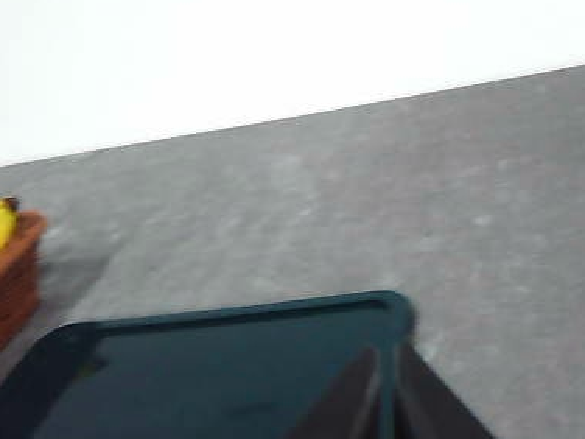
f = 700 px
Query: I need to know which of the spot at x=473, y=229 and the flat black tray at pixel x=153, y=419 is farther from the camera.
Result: the spot at x=473, y=229
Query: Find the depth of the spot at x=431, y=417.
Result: 9.3 centimeters
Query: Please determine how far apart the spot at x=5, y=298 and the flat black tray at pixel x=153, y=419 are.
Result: 17.7 centimeters
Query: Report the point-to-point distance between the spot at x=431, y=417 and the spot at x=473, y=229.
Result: 39.8 centimeters
